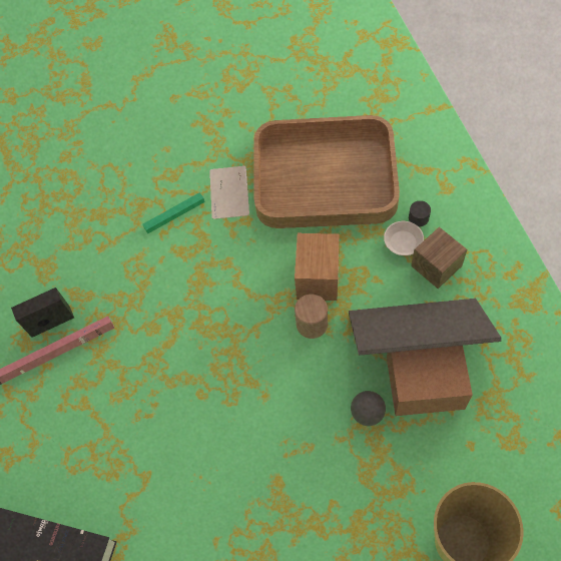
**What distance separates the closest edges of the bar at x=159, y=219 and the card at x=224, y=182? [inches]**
0.4

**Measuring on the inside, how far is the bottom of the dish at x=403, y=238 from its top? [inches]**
0.4

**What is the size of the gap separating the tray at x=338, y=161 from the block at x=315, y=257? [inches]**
1.8

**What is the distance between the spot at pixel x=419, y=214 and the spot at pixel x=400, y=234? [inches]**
1.5

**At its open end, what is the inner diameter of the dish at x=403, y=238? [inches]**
2.0

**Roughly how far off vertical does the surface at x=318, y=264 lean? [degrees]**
90

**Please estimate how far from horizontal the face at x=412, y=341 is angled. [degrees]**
40

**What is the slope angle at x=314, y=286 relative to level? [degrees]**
90

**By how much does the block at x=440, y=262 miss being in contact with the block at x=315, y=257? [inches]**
3.9

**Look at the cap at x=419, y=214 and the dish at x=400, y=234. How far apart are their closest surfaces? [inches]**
0.2

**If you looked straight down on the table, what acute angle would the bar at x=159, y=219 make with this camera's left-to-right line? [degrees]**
32

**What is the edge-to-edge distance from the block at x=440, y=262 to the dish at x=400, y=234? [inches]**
0.2

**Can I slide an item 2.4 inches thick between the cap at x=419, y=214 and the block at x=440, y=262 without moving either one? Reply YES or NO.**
NO

